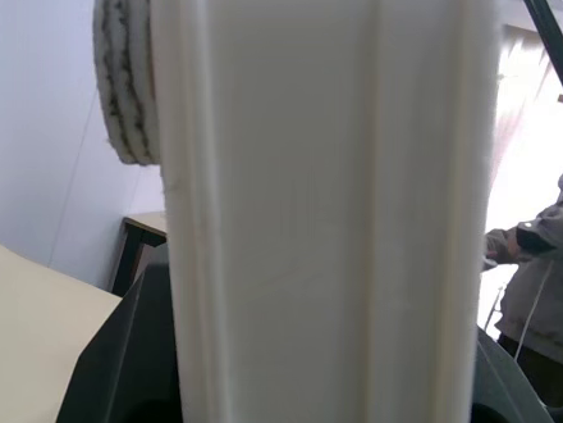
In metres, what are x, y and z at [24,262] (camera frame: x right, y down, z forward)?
(-0.415, 0.082, 0.784)

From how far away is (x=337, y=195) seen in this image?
59 mm

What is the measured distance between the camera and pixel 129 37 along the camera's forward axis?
62 mm

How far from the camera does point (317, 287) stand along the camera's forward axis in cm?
5.9

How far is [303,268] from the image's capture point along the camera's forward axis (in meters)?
0.059

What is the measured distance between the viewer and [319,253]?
0.059m

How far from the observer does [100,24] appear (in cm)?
6.3

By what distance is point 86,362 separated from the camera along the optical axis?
2.50 inches

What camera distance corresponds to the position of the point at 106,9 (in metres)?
0.063

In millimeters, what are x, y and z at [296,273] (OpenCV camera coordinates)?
(2, 7, 59)

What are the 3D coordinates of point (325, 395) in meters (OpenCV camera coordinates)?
(0.005, 0.022, 0.060)

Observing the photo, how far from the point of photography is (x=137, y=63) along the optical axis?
6.2 centimetres
